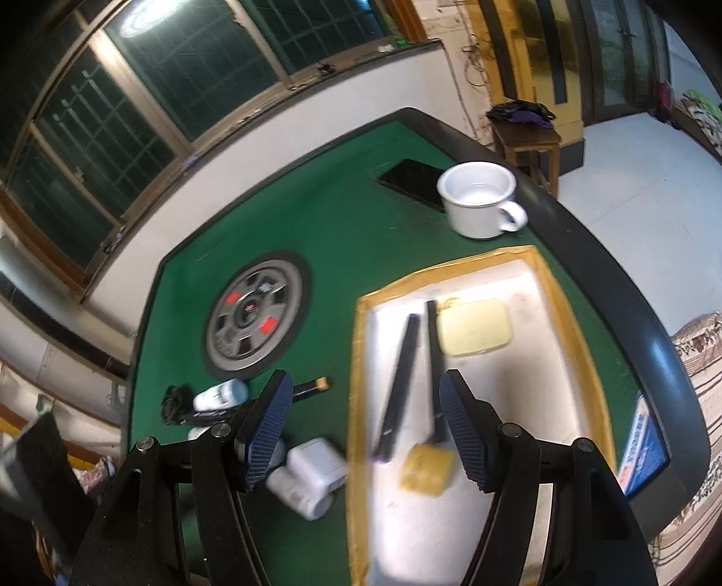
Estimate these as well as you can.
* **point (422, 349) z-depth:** 10.2 inches
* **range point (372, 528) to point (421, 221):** 14.3 inches
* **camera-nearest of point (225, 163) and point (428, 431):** Point (428, 431)
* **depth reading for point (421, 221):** 14.2 inches
